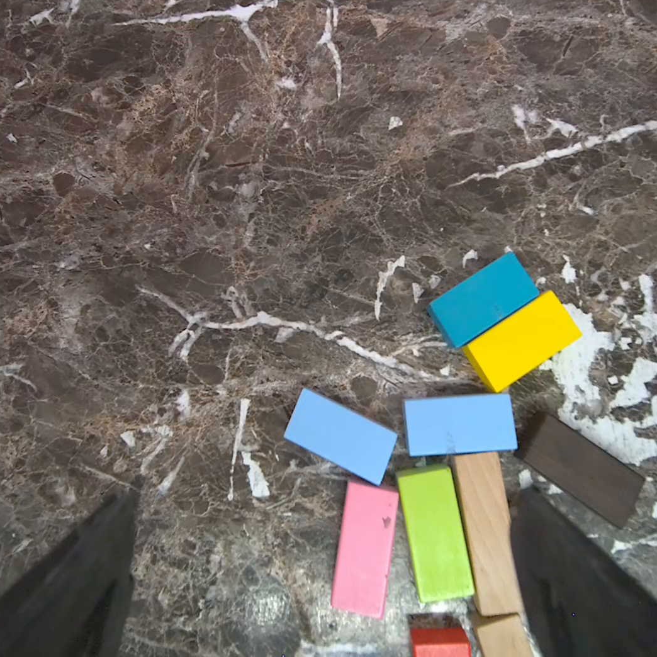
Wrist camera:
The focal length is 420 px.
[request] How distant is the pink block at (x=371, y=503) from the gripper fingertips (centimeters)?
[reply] about 15.8 cm
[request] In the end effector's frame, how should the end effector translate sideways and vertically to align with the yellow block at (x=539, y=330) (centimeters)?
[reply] right 12.7 cm, down 5.0 cm
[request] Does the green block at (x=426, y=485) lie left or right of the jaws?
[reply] right
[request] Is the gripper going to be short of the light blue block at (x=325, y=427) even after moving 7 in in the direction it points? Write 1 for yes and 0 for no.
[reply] 0
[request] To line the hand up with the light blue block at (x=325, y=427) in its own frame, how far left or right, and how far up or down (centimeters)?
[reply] right 0.1 cm, down 9.5 cm
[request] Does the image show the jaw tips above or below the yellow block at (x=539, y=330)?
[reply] below
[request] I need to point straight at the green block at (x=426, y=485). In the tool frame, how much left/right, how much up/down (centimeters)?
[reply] right 5.7 cm, down 11.5 cm
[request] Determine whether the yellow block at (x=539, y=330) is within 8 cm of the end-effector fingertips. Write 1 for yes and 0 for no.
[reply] 0
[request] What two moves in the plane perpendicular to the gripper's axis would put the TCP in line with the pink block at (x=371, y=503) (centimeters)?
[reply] right 2.7 cm, down 12.3 cm
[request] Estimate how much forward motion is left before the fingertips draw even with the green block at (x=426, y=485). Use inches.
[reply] about 3.9 in
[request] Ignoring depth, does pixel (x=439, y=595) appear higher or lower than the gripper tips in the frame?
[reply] lower
